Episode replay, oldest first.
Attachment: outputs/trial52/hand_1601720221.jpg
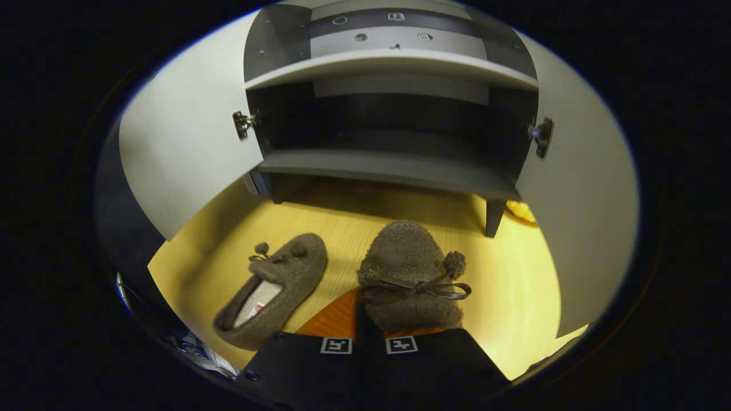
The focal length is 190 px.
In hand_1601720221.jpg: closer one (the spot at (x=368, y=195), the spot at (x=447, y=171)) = spot at (x=447, y=171)
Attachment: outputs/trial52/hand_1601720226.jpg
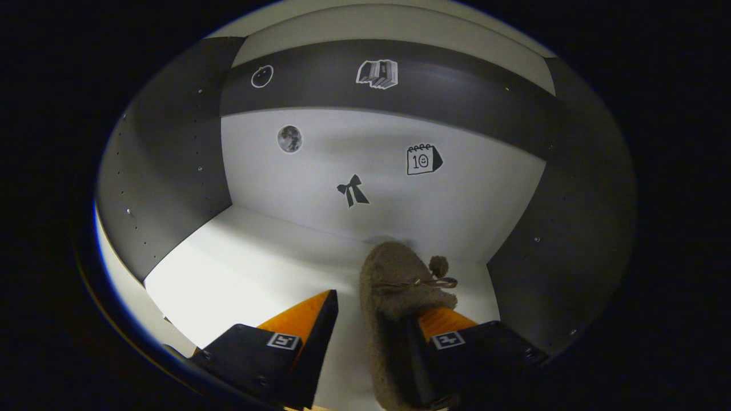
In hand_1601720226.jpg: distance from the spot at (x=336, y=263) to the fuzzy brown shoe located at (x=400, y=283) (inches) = 5.2
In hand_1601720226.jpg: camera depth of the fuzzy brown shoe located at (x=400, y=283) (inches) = 4.8
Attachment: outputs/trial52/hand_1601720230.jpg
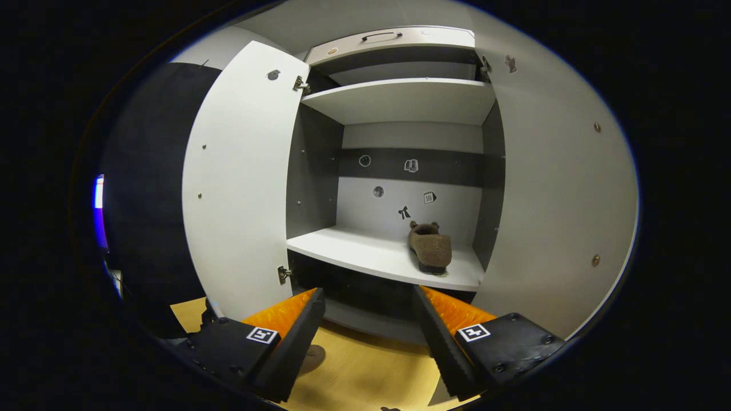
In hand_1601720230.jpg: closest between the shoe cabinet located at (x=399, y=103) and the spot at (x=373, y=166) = shoe cabinet located at (x=399, y=103)
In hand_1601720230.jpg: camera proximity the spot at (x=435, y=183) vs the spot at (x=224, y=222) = spot at (x=224, y=222)
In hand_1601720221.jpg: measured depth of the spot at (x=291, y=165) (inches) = 11.4
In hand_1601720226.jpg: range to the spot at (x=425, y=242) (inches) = 10.0
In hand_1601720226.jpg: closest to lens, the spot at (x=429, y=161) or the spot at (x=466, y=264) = spot at (x=429, y=161)
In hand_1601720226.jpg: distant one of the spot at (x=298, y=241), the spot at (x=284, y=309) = spot at (x=298, y=241)
